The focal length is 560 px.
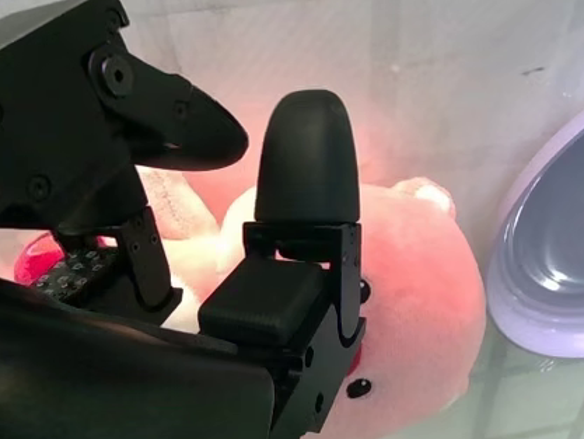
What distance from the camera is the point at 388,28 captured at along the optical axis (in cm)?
22.7

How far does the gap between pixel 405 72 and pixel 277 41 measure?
0.188 ft

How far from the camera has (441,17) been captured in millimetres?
229

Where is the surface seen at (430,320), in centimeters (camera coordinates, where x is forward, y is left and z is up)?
(21.1, -5.3, -3.9)

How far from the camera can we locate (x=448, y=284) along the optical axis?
0.209 metres

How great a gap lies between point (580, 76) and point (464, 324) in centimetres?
13.2

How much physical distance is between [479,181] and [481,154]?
0.016 m

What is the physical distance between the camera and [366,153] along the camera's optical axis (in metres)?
0.258

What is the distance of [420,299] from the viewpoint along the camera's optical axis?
20.7 cm

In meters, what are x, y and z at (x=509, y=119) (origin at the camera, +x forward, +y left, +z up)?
(0.263, -0.102, 0.047)

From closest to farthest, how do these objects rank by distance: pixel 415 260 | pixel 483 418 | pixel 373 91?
1. pixel 415 260
2. pixel 373 91
3. pixel 483 418

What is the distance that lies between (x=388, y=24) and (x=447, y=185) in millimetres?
89

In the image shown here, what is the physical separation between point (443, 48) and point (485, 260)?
0.127 m

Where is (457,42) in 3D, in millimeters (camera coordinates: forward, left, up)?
(236, -69, 74)

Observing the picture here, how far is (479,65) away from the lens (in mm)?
244

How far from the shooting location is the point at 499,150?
27.2 centimetres

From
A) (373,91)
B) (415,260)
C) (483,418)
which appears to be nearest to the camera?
(415,260)

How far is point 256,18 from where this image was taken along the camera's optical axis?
215 mm

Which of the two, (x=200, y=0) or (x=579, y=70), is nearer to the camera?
(x=200, y=0)

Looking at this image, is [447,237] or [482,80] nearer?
[447,237]

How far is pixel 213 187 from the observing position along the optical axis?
25.3cm

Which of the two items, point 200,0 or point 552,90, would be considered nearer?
point 200,0

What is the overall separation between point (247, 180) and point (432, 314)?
4.02 inches
